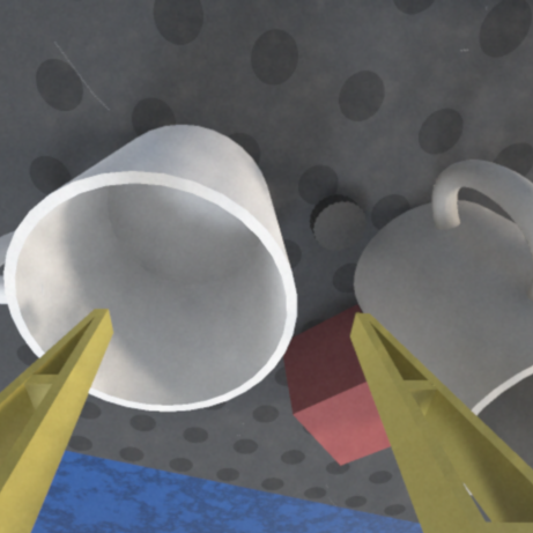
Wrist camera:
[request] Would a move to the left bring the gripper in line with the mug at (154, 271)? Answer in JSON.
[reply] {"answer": true}
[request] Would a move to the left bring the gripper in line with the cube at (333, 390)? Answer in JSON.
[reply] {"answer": false}
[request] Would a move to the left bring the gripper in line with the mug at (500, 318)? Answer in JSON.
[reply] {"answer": false}
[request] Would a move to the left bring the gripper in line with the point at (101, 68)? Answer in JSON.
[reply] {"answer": true}
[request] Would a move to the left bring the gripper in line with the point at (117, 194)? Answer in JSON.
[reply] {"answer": true}
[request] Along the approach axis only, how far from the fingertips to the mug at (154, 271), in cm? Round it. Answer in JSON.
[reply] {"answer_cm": 9}
